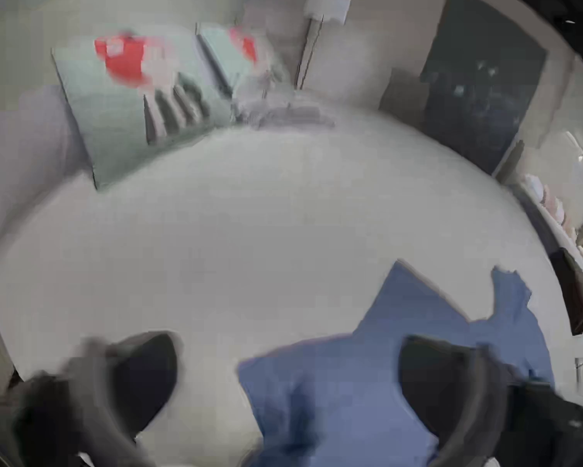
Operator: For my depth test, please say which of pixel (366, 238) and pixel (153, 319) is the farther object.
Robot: pixel (366, 238)
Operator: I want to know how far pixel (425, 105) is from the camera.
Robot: 1.414 metres
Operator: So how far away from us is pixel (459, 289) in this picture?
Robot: 0.302 metres
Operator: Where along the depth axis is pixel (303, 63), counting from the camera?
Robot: 2.037 metres
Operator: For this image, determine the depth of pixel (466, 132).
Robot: 1.924 metres
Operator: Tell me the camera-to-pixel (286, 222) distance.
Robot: 0.326 metres
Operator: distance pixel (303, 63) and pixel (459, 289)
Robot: 2.696 metres
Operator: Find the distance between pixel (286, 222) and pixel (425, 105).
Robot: 1.896 metres
